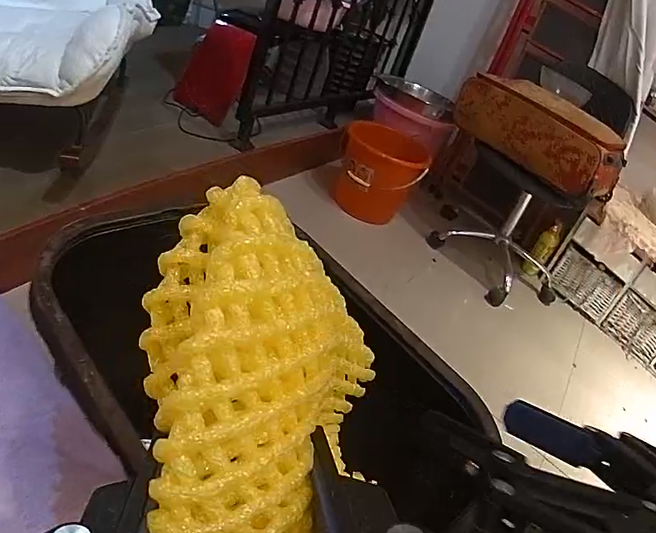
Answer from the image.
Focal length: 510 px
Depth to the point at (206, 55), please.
1.57 m.
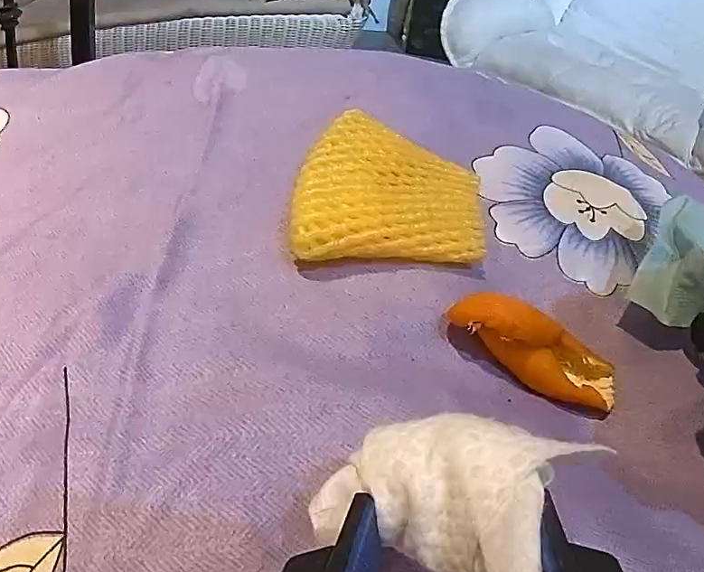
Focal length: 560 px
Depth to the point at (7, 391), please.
0.17 m.
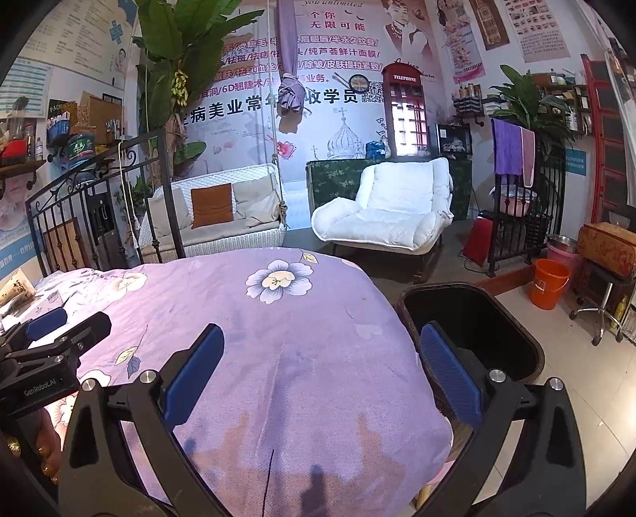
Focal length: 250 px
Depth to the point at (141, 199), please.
2.02 m.
